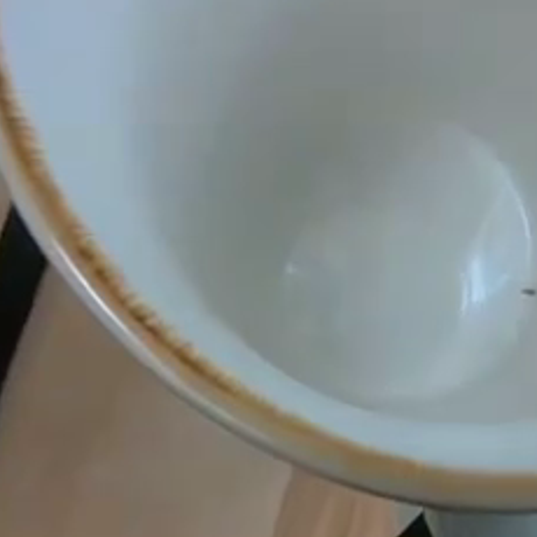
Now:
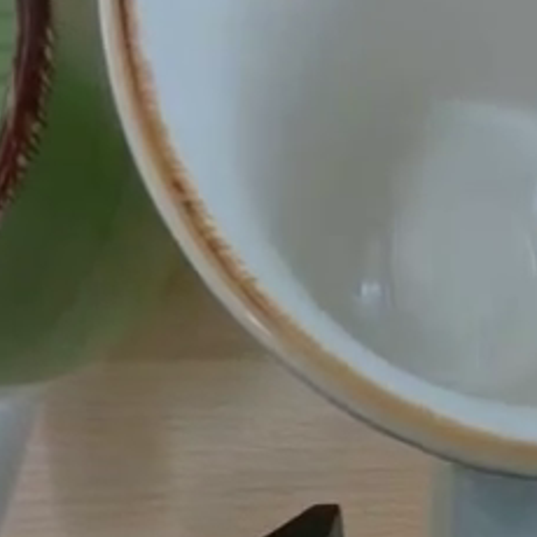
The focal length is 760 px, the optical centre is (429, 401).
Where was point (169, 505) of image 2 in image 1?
out of view
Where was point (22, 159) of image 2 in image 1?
moved
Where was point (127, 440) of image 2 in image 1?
out of view
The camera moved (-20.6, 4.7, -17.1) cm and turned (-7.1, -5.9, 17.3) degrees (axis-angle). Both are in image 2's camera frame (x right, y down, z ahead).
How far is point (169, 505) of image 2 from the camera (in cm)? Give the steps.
In image 1: out of view, so can't triangulate
Estimated depth ≈ 18.2 cm
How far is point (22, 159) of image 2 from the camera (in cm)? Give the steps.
In image 1: it moved, so can't triangulate
Estimated depth ≈ 7.5 cm
